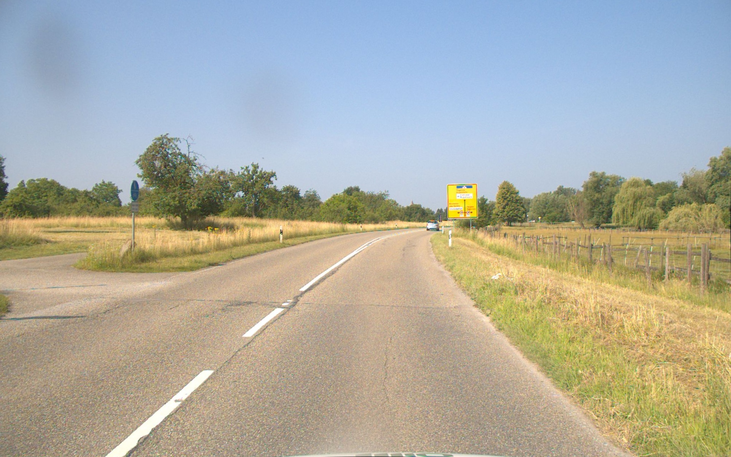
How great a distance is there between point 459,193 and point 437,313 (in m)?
53.6

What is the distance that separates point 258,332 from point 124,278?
882cm

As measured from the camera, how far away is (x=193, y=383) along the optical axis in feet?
18.8

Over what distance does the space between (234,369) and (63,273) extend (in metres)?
12.6

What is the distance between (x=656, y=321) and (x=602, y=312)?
31.8 inches

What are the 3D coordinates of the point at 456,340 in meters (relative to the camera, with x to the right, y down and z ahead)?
(1.18, 1.53, 8.53)

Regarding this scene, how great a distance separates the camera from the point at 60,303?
11001mm

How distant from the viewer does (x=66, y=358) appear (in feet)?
22.5

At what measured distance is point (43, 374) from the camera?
19.7 ft

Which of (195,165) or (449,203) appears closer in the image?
(195,165)

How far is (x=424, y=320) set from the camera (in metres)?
10.2

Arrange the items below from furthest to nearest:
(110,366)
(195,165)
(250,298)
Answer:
(195,165)
(250,298)
(110,366)

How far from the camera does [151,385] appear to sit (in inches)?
225

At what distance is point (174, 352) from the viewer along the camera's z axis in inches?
284

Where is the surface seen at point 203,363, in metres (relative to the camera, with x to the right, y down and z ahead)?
(-1.78, 1.41, 6.55)

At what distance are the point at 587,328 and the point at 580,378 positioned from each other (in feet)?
9.66

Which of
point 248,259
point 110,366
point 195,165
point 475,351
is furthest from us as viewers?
point 195,165

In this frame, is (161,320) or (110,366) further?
(161,320)

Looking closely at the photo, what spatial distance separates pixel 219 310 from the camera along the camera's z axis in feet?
34.7

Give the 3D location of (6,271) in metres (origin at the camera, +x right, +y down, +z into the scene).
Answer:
(-10.10, 1.24, 17.00)

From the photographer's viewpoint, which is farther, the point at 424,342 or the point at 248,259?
the point at 248,259

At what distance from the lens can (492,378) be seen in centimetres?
639

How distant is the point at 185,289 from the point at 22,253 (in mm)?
12946
